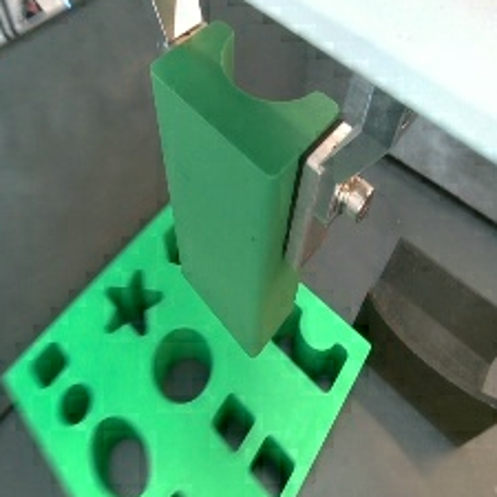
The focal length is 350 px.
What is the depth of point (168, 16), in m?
0.139
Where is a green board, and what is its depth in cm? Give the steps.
Position in the image: (98, 376)
Endpoints: (50, 327), (308, 472)
Apparent size = sqrt((308 - 50)**2 + (472 - 327)**2) = 296 px
Real size ~ 24.0 cm
Depth = focal length * real size / apparent size = 350 * 24.0 / 296 = 28.4 cm
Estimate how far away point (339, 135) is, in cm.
11.7
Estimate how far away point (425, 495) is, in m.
0.295
